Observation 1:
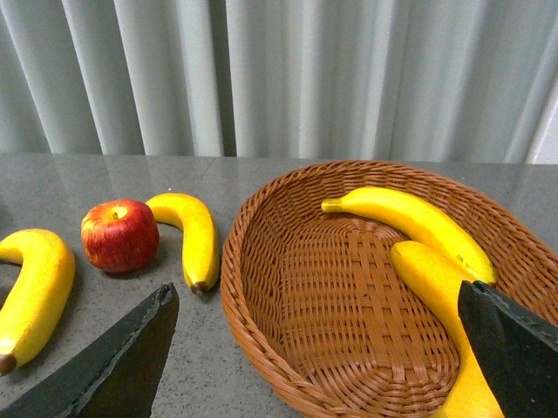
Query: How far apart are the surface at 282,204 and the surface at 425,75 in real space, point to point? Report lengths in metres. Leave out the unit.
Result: 0.390
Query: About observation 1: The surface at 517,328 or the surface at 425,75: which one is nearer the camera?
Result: surface at 517,328
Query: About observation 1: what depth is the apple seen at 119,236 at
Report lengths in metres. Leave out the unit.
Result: 0.325
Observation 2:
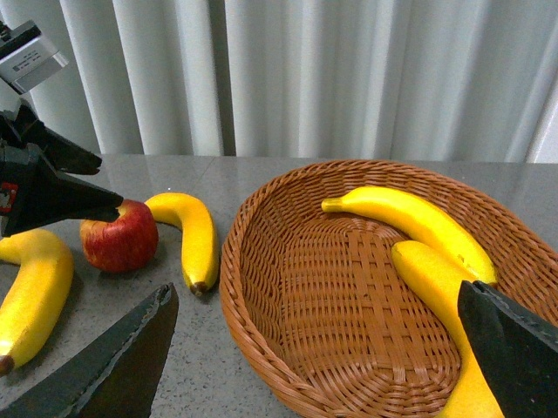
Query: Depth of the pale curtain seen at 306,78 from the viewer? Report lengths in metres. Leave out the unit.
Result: 0.570
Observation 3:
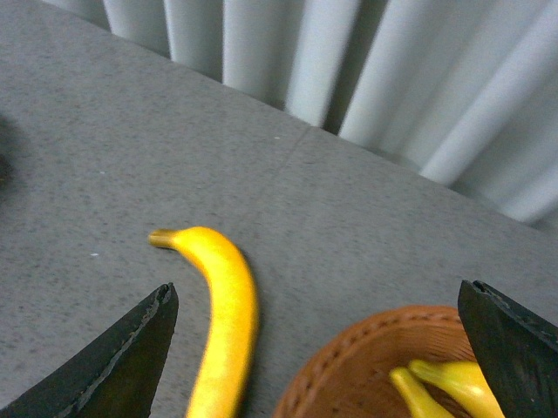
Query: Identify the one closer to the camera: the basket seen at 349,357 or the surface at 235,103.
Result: basket seen at 349,357
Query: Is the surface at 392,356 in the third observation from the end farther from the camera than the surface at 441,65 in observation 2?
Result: No
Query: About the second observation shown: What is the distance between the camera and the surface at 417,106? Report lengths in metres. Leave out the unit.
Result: 0.615
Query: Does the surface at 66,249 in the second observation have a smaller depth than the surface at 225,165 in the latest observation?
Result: Yes
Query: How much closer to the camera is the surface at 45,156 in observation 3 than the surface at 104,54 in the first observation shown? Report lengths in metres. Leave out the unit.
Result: 0.210
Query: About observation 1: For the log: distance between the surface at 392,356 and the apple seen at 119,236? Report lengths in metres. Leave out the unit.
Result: 0.259
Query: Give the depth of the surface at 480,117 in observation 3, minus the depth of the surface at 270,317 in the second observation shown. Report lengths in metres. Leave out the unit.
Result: 0.077
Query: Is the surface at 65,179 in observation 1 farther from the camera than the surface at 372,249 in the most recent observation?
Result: Yes
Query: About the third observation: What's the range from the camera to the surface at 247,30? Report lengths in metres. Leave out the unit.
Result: 0.406
